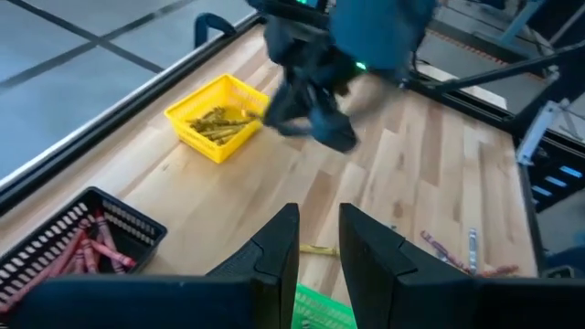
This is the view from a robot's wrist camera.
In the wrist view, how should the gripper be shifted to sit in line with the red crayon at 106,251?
226 mm left and 151 mm down.
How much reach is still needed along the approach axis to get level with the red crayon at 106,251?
185 mm.
